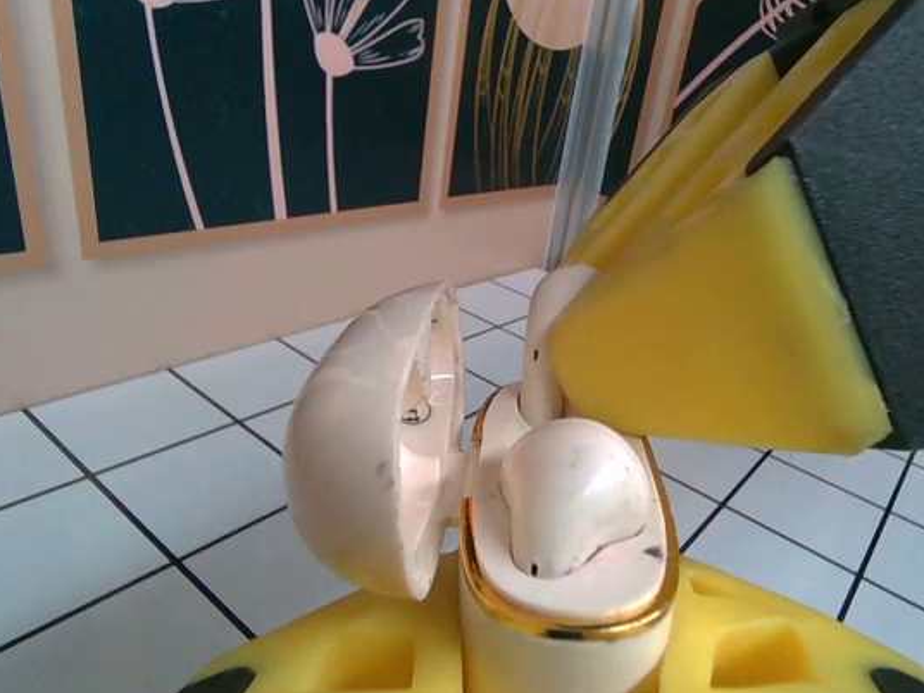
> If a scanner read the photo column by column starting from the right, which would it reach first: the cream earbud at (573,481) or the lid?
The cream earbud.
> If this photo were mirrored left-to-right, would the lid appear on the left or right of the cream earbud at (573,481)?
Right.
